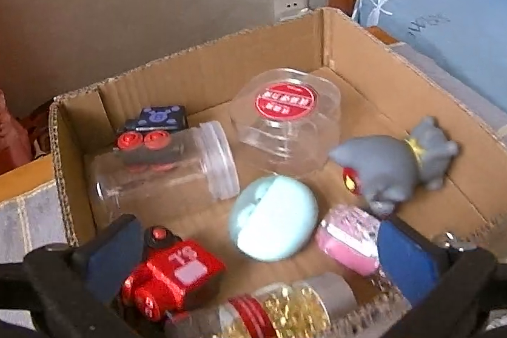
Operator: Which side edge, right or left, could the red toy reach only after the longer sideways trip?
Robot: Right.
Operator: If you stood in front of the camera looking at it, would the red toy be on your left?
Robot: No.
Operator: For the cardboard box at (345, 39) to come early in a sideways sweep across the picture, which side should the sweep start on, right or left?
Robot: Right.
